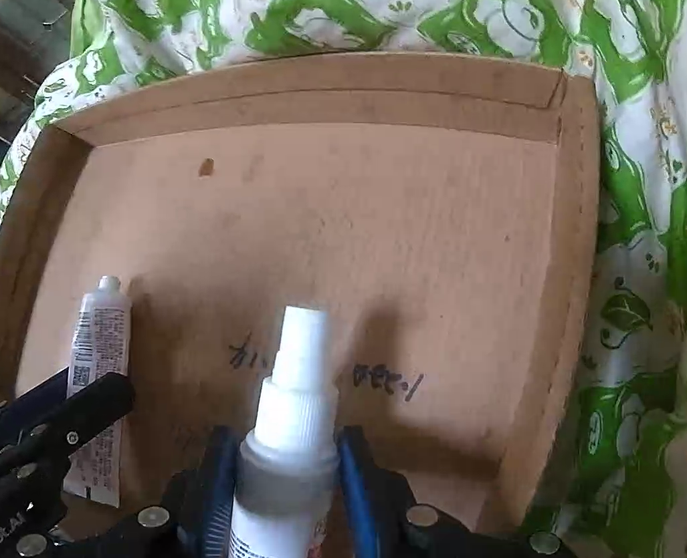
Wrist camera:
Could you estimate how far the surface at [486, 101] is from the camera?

Around 5.1 in.

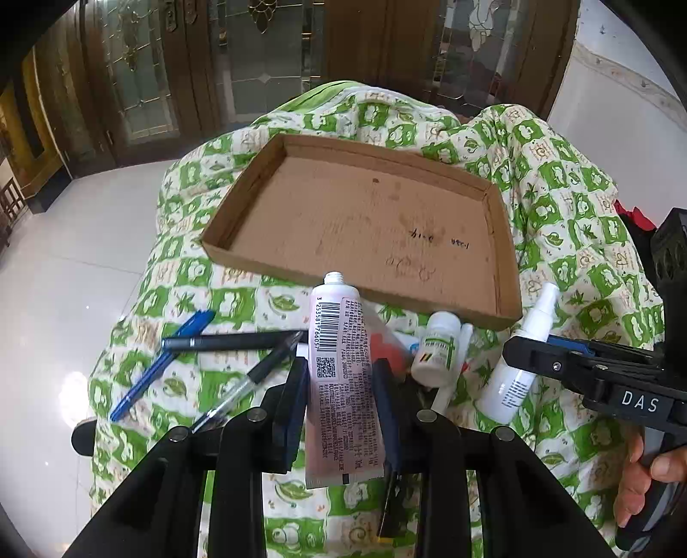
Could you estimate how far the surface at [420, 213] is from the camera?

Around 11.5 in.

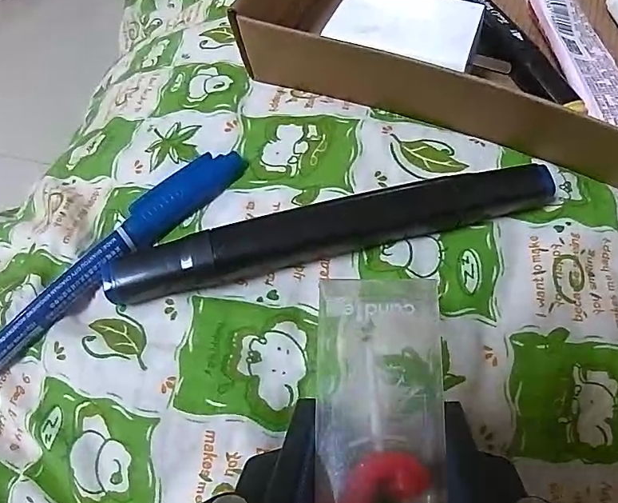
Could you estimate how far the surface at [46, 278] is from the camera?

Around 6.0 in.

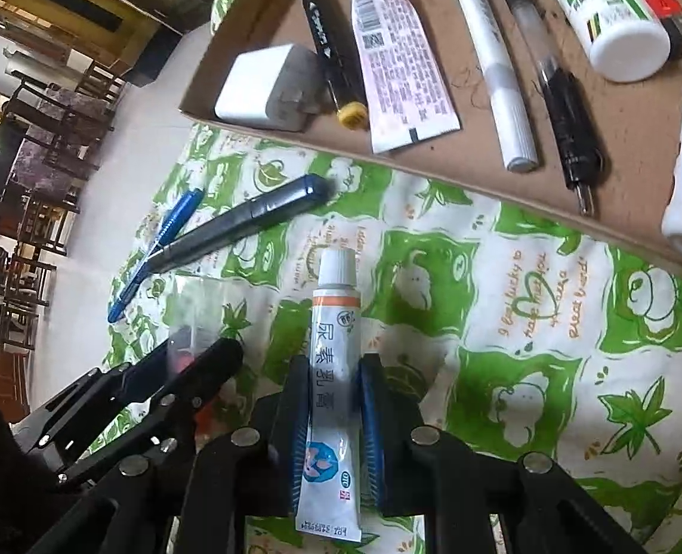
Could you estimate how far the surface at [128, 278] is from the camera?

Around 10.2 in.

